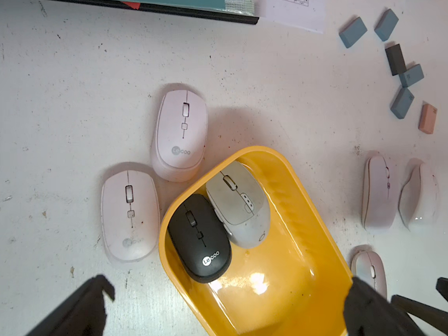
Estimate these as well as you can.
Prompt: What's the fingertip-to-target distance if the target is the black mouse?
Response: 0.207 meters

